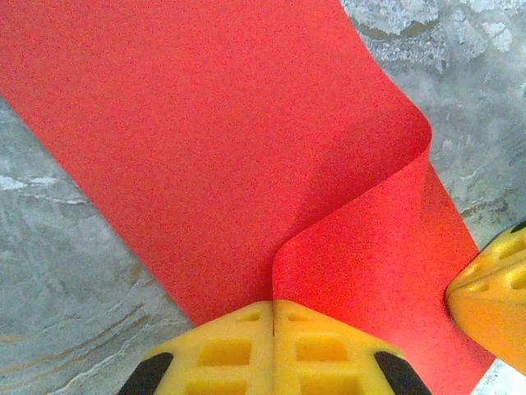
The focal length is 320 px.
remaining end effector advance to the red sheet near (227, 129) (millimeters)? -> Approx. 24 millimeters.
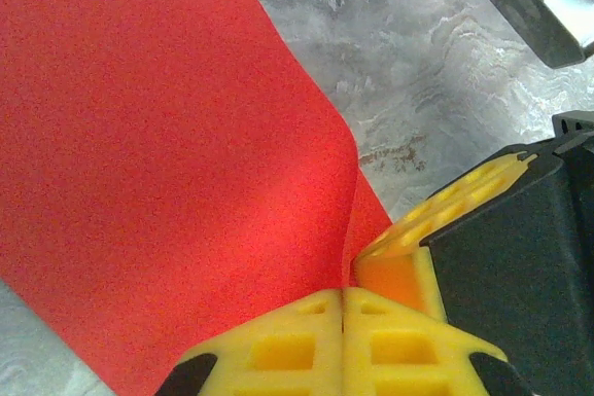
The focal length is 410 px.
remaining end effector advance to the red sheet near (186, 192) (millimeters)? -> Approx. 31 millimeters.
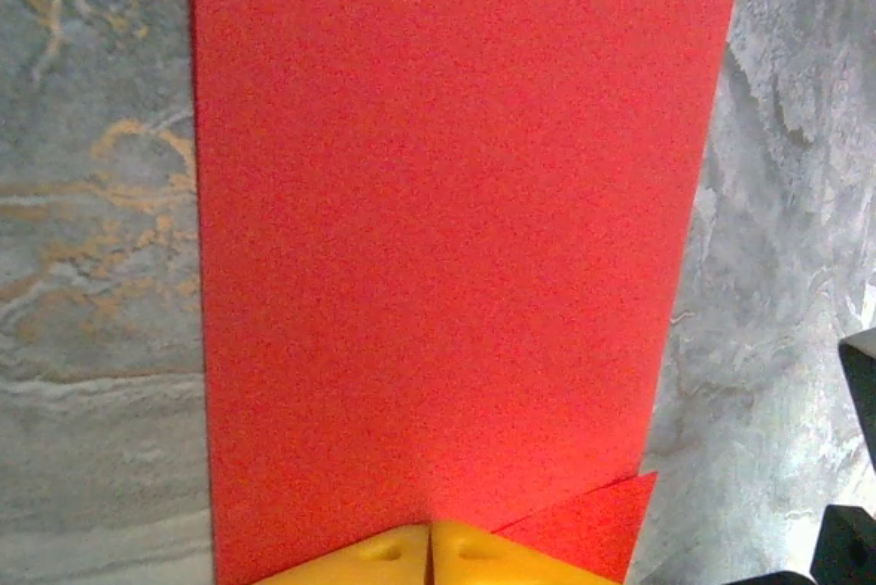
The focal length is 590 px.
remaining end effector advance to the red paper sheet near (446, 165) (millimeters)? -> Approx. 12 millimeters.
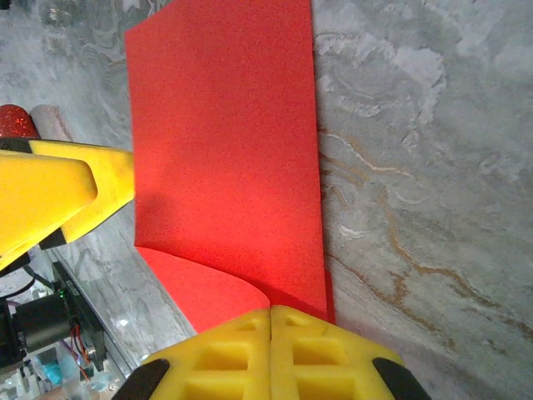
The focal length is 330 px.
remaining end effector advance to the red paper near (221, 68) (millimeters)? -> Approx. 60 millimeters.
